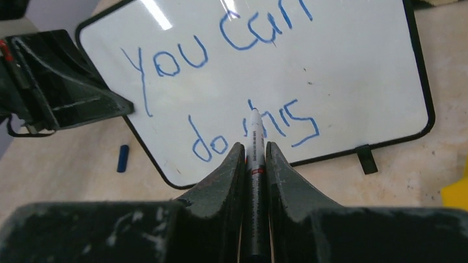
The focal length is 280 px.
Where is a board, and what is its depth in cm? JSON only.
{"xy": [273, 32], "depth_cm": 23.8}
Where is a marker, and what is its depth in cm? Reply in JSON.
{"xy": [256, 172], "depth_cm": 10.5}
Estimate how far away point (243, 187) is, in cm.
9.2
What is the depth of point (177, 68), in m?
0.270
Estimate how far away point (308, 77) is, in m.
0.251
